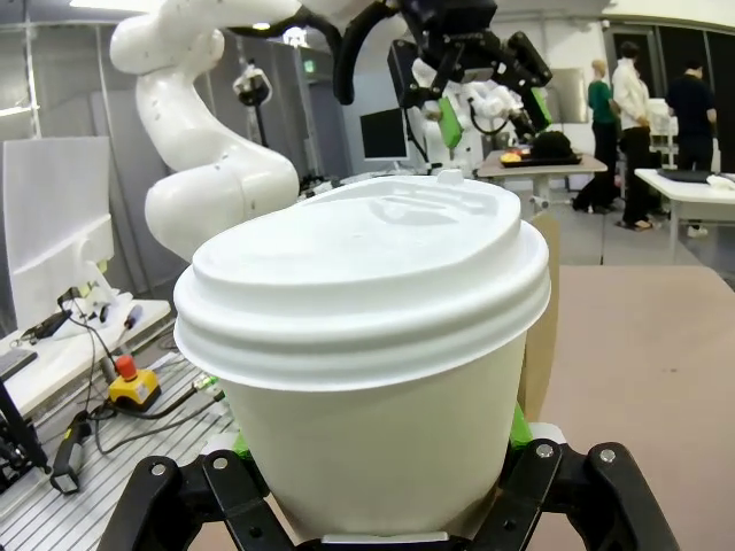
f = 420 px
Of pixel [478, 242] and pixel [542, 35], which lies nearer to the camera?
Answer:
pixel [478, 242]
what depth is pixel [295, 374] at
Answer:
6.4 cm
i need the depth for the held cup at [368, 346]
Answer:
6.2 cm
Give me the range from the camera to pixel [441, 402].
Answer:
6.9 cm
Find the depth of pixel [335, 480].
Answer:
7.7 cm
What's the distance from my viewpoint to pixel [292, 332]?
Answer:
6.2 cm
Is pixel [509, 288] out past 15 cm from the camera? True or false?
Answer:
false
